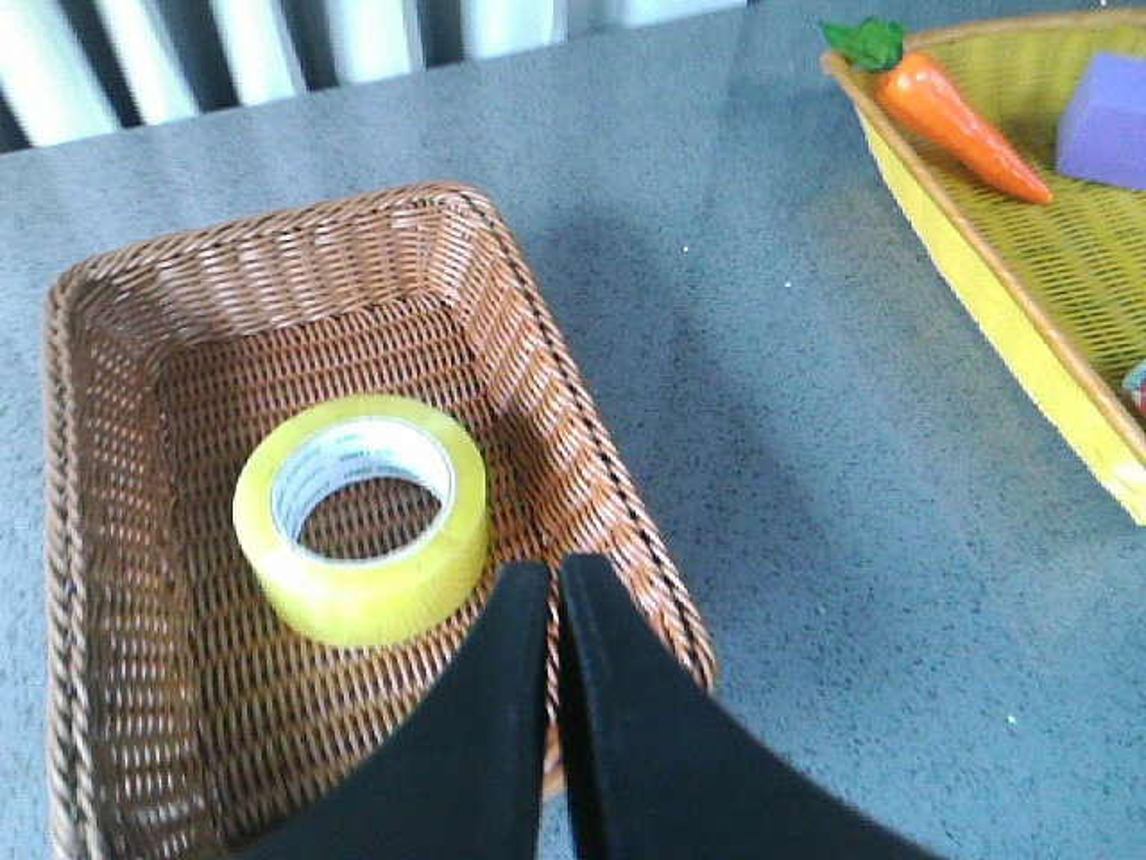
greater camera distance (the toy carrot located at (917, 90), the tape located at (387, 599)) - The toy carrot.
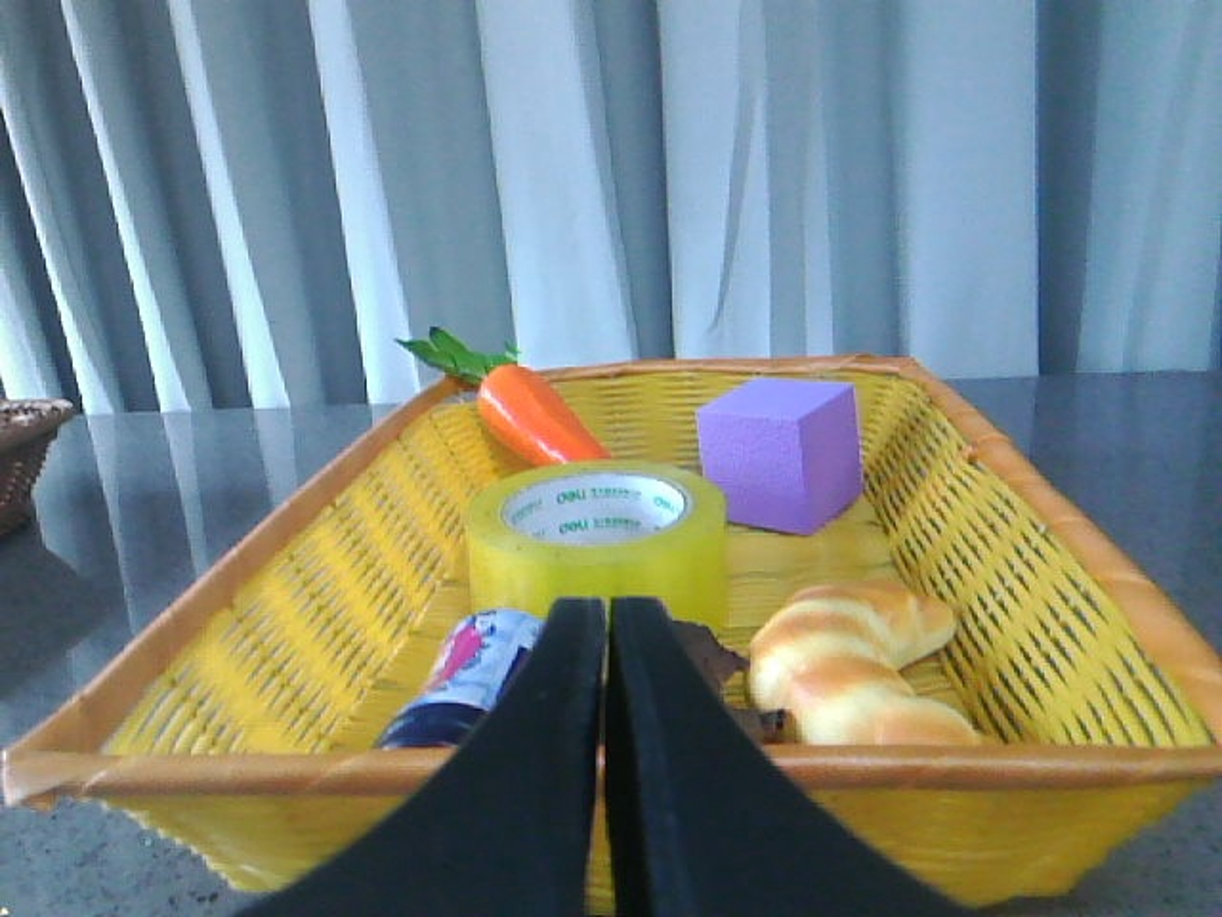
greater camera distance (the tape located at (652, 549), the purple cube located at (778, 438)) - The purple cube.
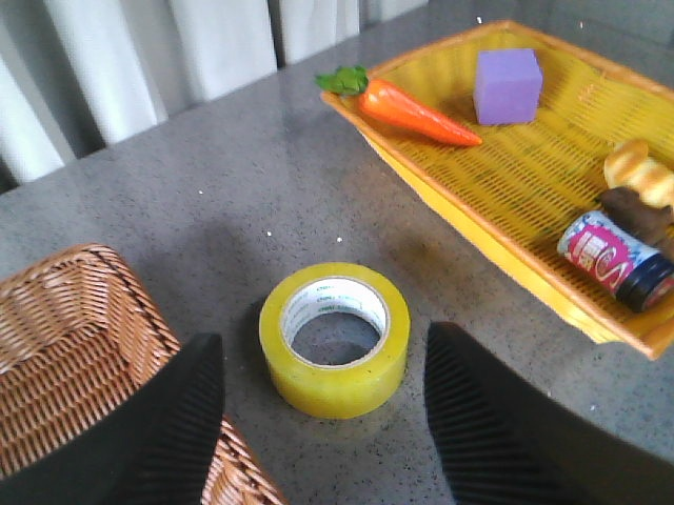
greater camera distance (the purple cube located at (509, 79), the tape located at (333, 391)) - The purple cube.
